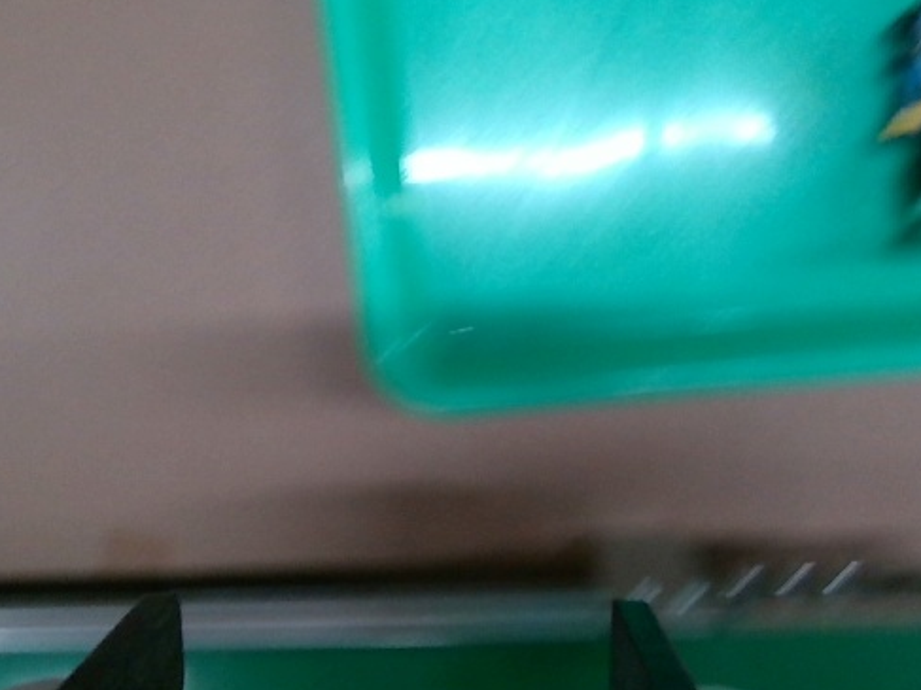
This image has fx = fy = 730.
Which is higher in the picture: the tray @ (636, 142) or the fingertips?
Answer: The tray @ (636, 142).
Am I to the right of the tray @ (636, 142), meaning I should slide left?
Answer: No.
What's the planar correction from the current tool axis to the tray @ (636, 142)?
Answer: Right: 0.078 meters / up: 0.123 meters.
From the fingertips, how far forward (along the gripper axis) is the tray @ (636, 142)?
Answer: Approx. 0.111 meters.
